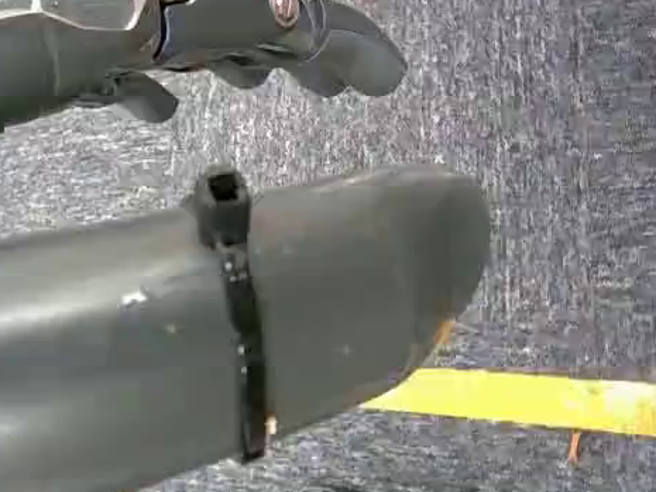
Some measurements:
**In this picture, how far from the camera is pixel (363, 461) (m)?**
Looks like 0.627 m.

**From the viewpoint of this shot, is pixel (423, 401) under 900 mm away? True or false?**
true

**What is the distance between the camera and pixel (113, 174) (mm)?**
That's 821 mm.

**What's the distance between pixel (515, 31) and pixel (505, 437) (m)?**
Approximately 0.407 m.

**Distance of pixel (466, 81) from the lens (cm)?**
The camera is 66.0 cm from pixel (466, 81).

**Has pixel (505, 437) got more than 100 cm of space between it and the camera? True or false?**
false

